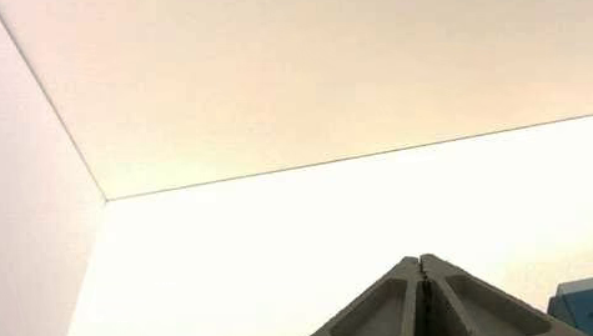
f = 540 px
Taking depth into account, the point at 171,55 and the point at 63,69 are 109 mm apart.
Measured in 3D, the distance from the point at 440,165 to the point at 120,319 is 379 mm.
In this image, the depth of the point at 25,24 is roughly 562 mm.
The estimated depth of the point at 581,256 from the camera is 488 mm.
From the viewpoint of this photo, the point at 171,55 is 585 mm away.
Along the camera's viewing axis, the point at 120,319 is 559 mm out.
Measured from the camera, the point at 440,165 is 627 mm away.
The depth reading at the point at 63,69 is 593 mm.
